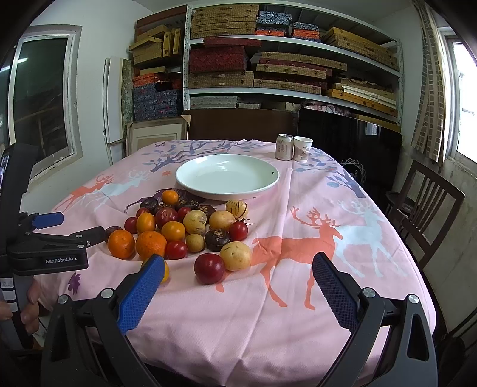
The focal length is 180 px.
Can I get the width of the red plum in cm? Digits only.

4

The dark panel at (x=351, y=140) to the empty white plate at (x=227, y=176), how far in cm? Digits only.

119

